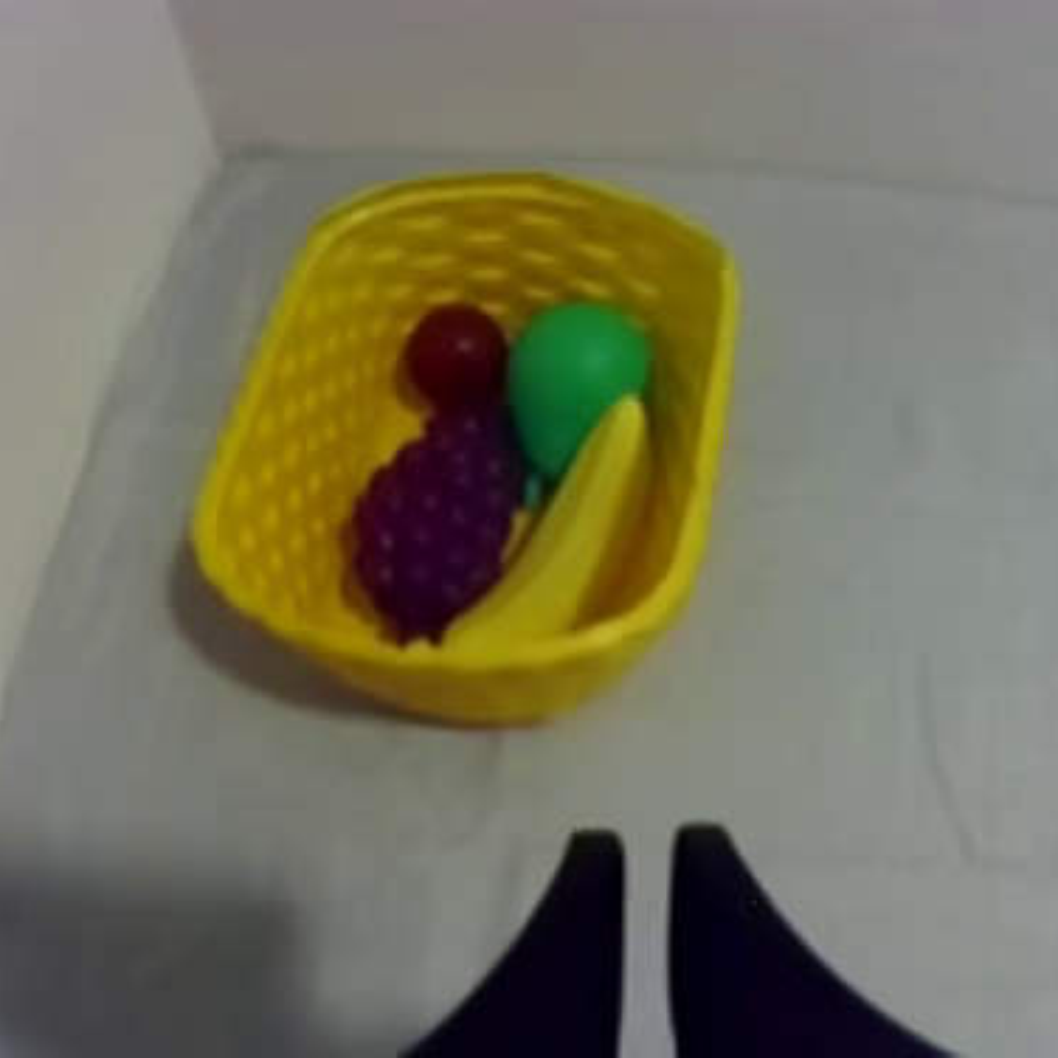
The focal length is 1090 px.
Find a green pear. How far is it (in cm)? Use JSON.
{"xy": [578, 370], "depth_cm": 46.0}
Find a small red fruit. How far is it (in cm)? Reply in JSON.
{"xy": [457, 353], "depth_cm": 48.4}
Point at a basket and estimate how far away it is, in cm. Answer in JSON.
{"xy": [493, 206], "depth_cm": 46.6}
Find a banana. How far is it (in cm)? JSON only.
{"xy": [578, 536], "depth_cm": 44.2}
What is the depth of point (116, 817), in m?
0.430
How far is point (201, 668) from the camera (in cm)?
46.5
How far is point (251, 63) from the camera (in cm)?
57.9
